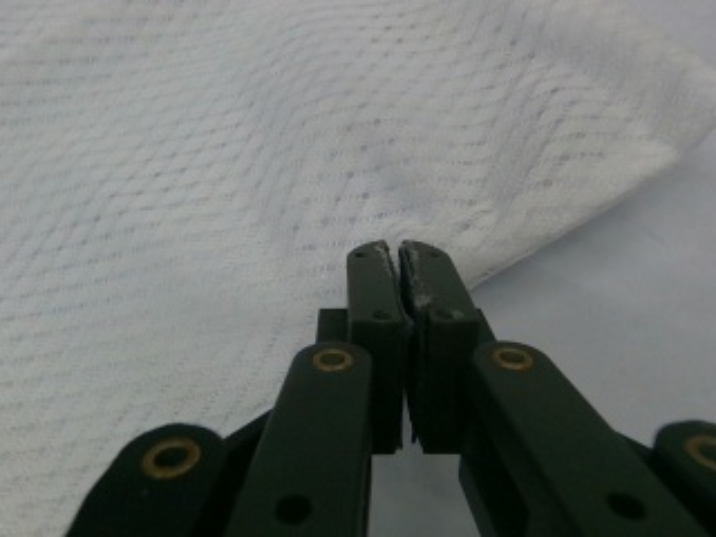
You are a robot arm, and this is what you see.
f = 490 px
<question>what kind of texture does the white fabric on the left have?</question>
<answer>rows of tiny mesh-like holes</answer>
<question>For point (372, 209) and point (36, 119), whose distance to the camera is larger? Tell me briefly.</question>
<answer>That would be point (36, 119).</answer>
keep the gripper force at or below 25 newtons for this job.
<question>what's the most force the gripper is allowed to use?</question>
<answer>it can use up to 25 newtons.</answer>
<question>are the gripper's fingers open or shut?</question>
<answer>the fingers are shut, or very nearly so.</answer>
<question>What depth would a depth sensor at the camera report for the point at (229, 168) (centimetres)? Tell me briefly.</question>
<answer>It's 12.7 centimeters away.</answer>
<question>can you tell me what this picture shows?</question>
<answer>a black gripper with brass-coloured rings at its joints is pointing at a piece of white perforated fabric lying on a plain pale surface.</answer>
